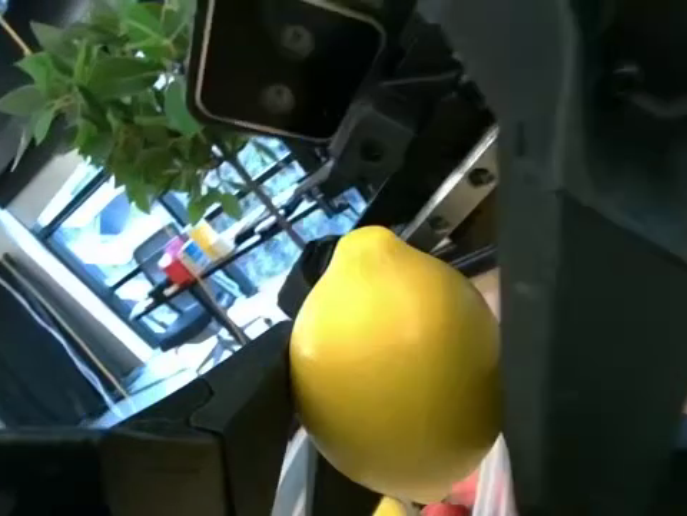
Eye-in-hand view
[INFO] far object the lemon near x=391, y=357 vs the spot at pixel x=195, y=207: the spot at pixel x=195, y=207
